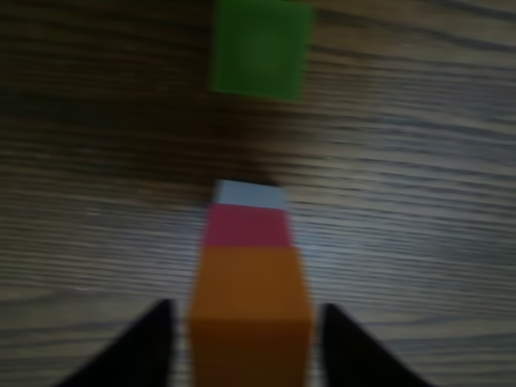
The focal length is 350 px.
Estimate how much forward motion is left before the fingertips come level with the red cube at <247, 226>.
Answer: 1.8 cm
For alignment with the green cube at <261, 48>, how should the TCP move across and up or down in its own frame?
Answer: Right by 0.3 cm / up by 6.8 cm
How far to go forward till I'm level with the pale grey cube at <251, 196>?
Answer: 4.7 cm
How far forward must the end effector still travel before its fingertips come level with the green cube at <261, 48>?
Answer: 3.5 cm
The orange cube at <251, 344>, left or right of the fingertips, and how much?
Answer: Right by 0.3 cm
